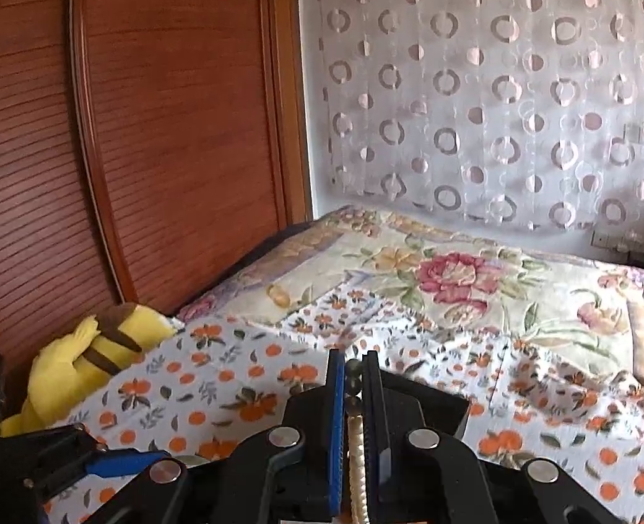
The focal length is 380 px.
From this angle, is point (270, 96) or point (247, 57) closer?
point (247, 57)

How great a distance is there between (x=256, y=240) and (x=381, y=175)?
1123mm

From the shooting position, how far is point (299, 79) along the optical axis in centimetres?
218.3

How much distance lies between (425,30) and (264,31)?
40.05 inches

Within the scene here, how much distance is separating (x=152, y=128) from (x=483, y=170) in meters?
1.64

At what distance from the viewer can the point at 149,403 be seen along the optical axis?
409mm

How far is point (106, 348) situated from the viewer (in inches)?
24.40

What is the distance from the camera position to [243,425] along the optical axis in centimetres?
37.7

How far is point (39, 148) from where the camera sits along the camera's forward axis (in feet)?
2.25

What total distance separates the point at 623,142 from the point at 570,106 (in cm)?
33.2

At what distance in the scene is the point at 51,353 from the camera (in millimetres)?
534

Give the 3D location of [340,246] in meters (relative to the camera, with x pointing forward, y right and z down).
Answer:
(1.305, 0.062, -0.053)

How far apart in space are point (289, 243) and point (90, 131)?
0.77 m

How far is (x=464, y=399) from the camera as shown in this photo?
0.985 feet

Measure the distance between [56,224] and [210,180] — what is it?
508 mm

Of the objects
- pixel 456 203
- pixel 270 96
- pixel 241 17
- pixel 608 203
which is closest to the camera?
pixel 241 17

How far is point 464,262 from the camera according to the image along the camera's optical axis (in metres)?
1.19

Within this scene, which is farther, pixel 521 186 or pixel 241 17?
pixel 521 186

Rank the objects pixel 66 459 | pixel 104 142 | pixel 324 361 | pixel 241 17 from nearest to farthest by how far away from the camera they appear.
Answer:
pixel 66 459
pixel 324 361
pixel 104 142
pixel 241 17

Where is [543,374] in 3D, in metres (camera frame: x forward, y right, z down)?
(0.686, 0.467, 0.240)

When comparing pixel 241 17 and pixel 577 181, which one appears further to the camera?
pixel 577 181

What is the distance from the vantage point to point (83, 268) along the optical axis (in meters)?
0.86

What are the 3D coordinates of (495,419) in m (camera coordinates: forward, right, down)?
(0.340, 0.176, 0.163)
